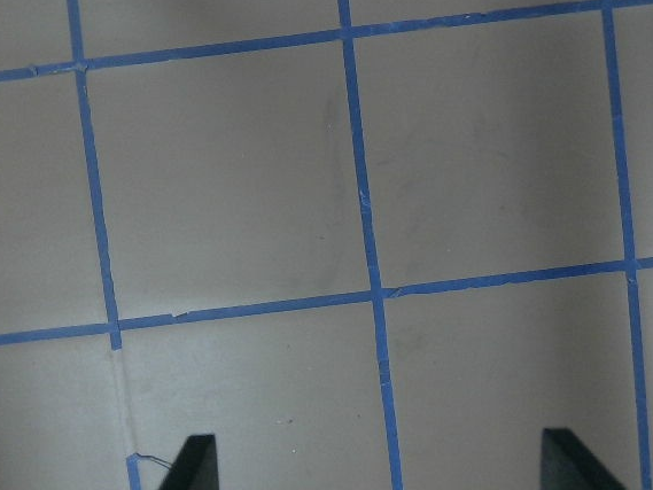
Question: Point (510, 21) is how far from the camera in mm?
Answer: Approx. 480 mm.

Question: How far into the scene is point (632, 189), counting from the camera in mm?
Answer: Approx. 487 mm.

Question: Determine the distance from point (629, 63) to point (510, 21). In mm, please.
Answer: Approx. 116 mm.

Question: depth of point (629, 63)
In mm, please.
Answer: Approx. 481 mm.

